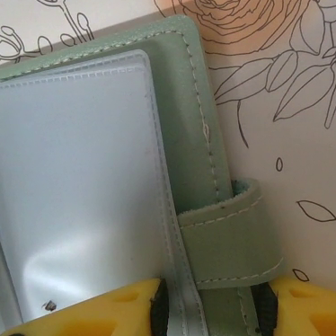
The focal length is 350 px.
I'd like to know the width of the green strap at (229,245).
22 mm
